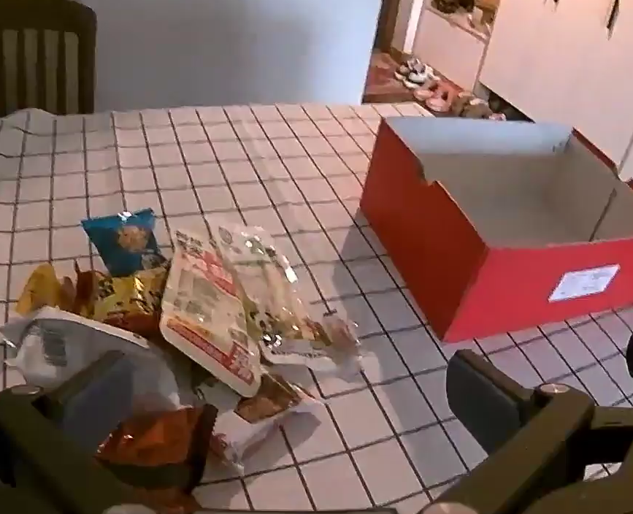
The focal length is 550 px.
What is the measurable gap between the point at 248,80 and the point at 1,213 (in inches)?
39.69

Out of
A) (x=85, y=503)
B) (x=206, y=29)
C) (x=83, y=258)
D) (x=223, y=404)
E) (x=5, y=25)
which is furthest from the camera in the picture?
(x=206, y=29)

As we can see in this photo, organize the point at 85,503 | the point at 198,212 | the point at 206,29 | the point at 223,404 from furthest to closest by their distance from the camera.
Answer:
1. the point at 206,29
2. the point at 198,212
3. the point at 223,404
4. the point at 85,503

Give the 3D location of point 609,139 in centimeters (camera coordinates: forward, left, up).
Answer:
(201.7, -123.1, 47.3)

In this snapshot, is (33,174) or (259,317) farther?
(33,174)

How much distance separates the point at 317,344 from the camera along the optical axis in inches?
16.65

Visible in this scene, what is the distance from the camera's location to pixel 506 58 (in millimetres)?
2470

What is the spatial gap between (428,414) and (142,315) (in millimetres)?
220

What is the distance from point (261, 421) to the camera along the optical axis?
33.8 cm

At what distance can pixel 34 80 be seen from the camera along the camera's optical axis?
1.086 m

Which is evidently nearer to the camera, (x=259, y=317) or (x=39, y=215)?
(x=259, y=317)

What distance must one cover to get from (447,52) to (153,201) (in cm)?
272.6

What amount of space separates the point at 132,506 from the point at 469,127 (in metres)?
0.564

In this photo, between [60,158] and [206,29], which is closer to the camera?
[60,158]

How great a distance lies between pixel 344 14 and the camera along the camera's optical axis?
1.362m

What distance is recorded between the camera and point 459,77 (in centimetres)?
283.8

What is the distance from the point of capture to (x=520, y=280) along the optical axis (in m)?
0.419

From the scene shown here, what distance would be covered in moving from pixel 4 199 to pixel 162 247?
184 millimetres

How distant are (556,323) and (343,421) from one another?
0.249 metres

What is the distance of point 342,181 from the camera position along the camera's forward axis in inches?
24.64

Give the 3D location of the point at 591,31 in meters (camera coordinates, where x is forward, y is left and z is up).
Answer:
(1.964, -1.180, 0.936)

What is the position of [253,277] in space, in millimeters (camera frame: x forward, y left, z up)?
(453, 52, -17)

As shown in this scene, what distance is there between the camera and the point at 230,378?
0.344 metres
